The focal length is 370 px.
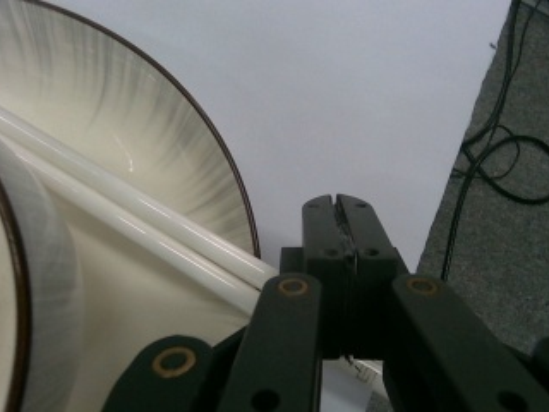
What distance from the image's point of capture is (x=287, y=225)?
0.144 m

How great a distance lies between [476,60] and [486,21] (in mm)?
23

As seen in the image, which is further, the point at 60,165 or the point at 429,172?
the point at 429,172

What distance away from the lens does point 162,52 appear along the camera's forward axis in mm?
152

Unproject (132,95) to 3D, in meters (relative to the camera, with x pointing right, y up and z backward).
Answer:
(-0.046, 0.036, -0.126)

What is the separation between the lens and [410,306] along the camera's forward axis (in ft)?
0.207

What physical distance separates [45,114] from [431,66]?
15.5cm

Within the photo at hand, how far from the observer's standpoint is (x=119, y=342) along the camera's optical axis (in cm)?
12.4

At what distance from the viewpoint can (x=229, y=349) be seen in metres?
0.063

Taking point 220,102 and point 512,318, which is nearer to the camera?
point 220,102

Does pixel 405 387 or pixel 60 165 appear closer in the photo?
pixel 405 387

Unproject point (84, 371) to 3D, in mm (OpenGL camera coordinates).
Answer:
(-59, -52, -122)

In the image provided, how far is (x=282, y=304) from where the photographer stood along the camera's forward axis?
0.214 feet

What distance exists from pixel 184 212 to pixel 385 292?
0.253 ft

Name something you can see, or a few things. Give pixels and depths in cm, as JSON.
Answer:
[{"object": "plate", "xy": [136, 112], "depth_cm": 12.8}, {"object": "chopsticks", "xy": [114, 206], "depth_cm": 12.4}]

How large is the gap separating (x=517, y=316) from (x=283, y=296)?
3.283ft

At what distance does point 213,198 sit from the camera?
0.121 metres

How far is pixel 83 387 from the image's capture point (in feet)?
0.395
